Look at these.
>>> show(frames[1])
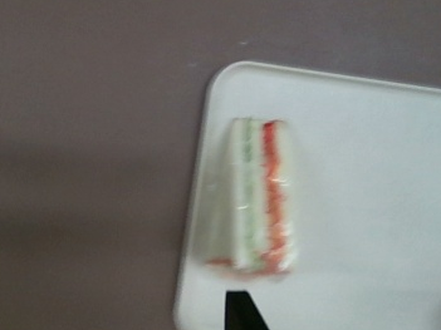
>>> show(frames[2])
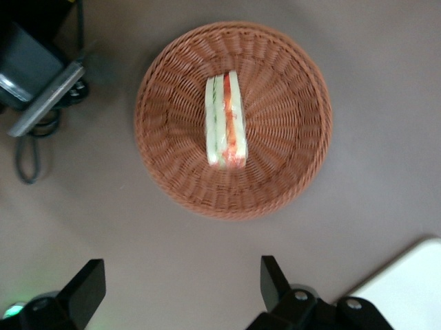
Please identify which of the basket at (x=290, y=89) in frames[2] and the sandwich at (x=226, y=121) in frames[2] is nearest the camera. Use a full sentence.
Between the sandwich at (x=226, y=121) in frames[2] and the basket at (x=290, y=89) in frames[2], the nearer to the camera turns out to be the sandwich.
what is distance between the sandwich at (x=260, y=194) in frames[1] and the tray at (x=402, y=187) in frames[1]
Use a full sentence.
The real-world distance between the sandwich at (x=260, y=194) in frames[1] and the tray at (x=402, y=187) in frames[1] is approximately 14.8 centimeters.
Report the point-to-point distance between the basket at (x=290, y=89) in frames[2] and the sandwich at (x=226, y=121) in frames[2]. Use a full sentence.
The estimated distance from the sandwich at (x=226, y=121) in frames[2] to the basket at (x=290, y=89) in frames[2] is 13.1 centimeters.
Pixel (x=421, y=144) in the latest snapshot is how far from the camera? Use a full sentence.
Measured from the camera, pixel (x=421, y=144) in the latest snapshot is 44.2 centimeters away.
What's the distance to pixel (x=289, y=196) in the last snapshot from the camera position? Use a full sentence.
The estimated depth of pixel (x=289, y=196) in the last snapshot from the camera is 42.9 centimeters.
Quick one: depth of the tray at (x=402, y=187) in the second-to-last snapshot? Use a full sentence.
The image puts the tray at (x=402, y=187) in the second-to-last snapshot at a depth of 47.5 centimeters.
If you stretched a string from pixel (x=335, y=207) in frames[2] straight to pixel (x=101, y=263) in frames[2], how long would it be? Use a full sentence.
Pixel (x=335, y=207) in frames[2] and pixel (x=101, y=263) in frames[2] are 43.4 centimeters apart.
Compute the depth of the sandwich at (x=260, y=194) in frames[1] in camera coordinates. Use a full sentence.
The distance between the lens and the sandwich at (x=260, y=194) in frames[1] is 41.1 centimeters.
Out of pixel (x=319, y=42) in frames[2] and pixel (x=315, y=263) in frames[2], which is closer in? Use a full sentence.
Depth-wise, of pixel (x=319, y=42) in frames[2] and pixel (x=315, y=263) in frames[2], the nearer is pixel (x=319, y=42) in frames[2].
